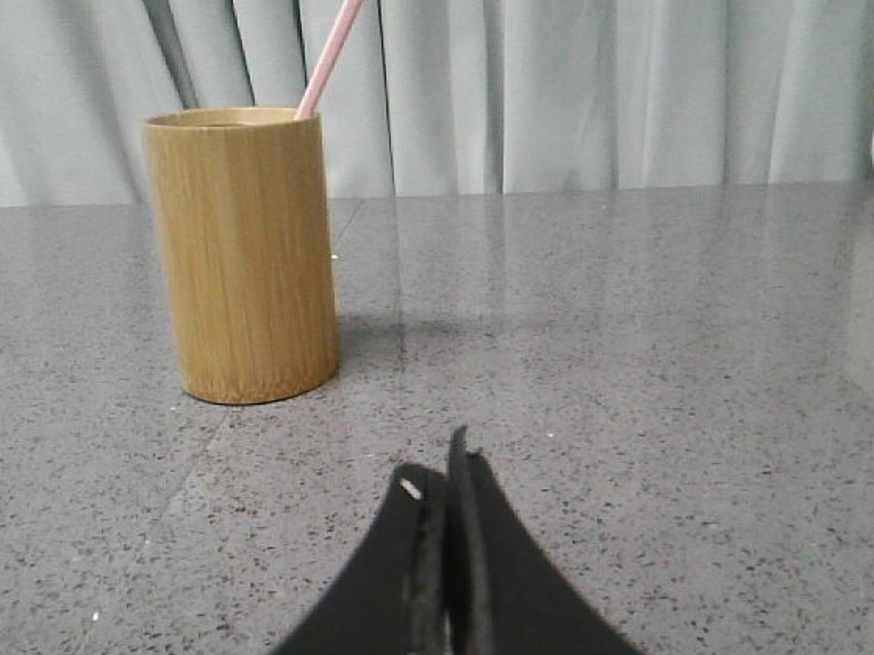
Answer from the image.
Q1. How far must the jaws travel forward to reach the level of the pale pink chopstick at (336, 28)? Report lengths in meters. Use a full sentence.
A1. The fingertips would draw even with the pale pink chopstick at (336, 28) after a forward move of 0.272 m.

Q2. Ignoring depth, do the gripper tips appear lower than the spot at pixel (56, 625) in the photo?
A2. No.

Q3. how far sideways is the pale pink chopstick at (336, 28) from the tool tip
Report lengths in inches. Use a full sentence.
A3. Lining my fingers up with the pale pink chopstick at (336, 28) takes a sideways move of 1.8 in to the left.

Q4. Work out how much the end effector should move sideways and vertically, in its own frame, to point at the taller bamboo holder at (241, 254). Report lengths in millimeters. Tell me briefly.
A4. Shift 87 mm to the left and 26 mm down.

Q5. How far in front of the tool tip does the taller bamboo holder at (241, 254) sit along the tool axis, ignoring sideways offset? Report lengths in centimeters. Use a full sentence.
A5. Moving straight along its axis, the tool tip reaches the level of the taller bamboo holder at (241, 254) after 22.9 cm.

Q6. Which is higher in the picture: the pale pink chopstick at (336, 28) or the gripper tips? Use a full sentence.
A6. The pale pink chopstick at (336, 28) is higher in the picture.

